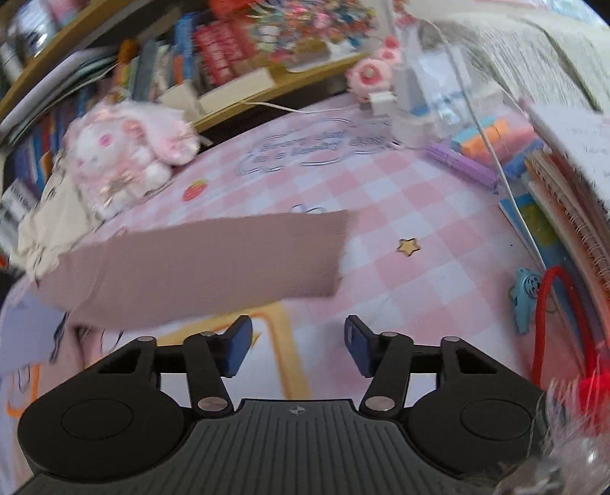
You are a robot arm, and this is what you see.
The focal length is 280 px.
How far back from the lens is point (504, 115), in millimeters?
237 millimeters
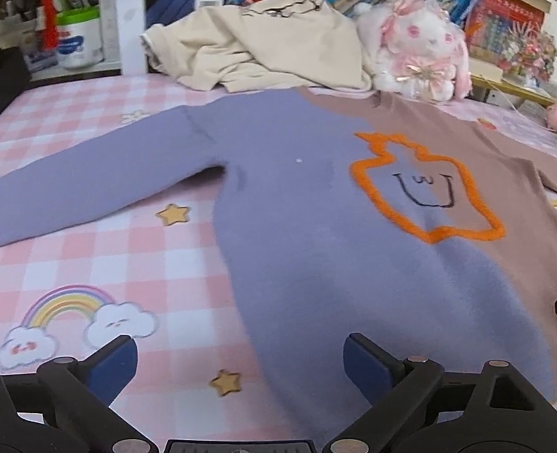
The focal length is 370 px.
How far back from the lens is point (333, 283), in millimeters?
236 millimeters
